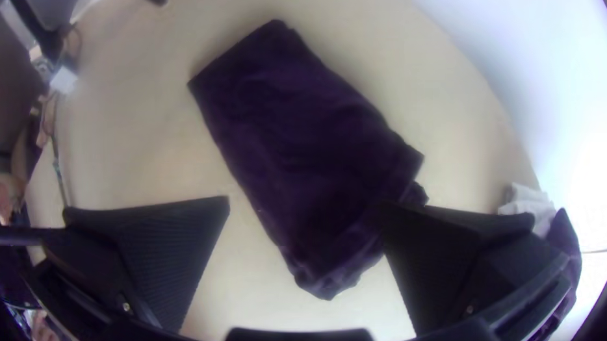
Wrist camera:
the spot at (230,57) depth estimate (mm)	229
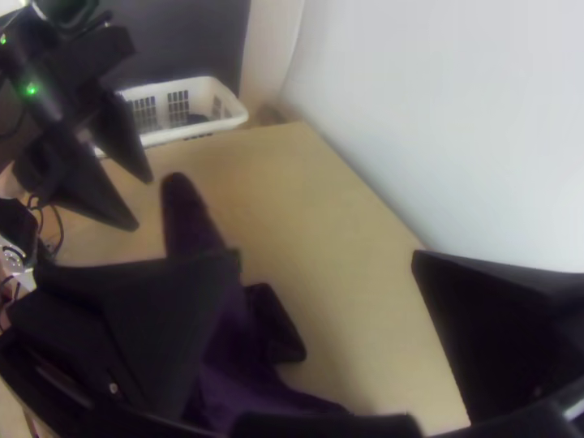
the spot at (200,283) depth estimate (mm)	82
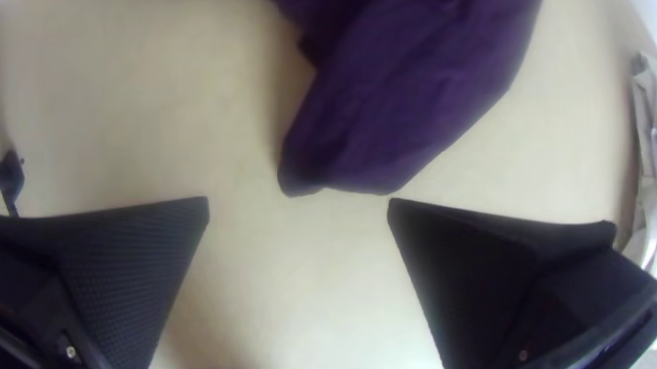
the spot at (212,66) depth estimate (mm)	191
